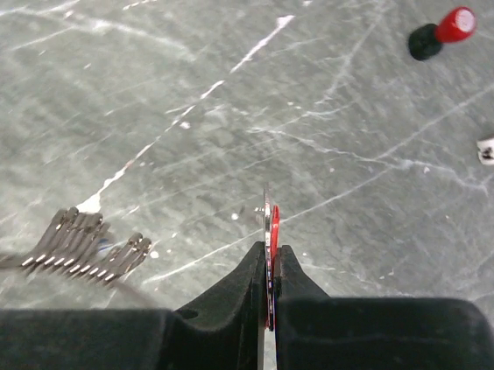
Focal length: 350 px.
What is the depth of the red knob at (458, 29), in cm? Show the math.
Real size ≈ 3.4 cm
Edges: (445, 16), (467, 38)
Apparent size = sqrt((467 - 445)^2 + (38 - 16)^2) = 31 px
Distance from the camera = focal length * real size / apparent size = 350 * 3.4 / 31 = 38.4 cm
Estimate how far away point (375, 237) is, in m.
0.452
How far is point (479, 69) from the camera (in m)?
0.479
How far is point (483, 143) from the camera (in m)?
0.473
